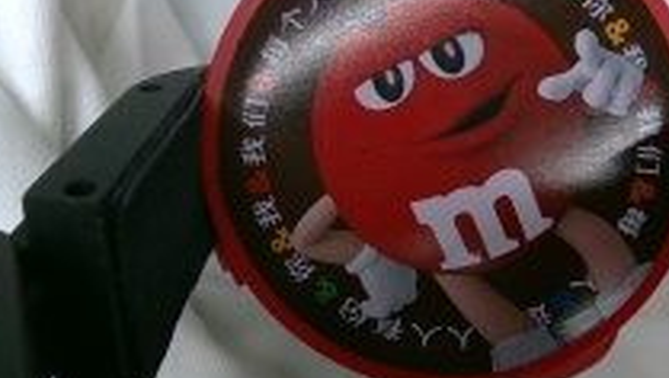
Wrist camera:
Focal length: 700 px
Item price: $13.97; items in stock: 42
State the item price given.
$13.97

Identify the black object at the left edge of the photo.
It looks like part of the gripper, with small round holes in it.

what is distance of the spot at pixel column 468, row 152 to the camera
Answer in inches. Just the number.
3.4

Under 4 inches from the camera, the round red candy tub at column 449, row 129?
Yes.

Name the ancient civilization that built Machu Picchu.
The Inca civilization built Machu Picchu.

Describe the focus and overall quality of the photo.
The photo is somewhat soft and low in resolution, with a glare on the shiny round surface.

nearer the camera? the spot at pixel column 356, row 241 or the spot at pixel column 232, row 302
spot at pixel column 356, row 241

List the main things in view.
A round red-rimmed container with a cartoon candy character on it, a black gripper part and a white cloth are in view.

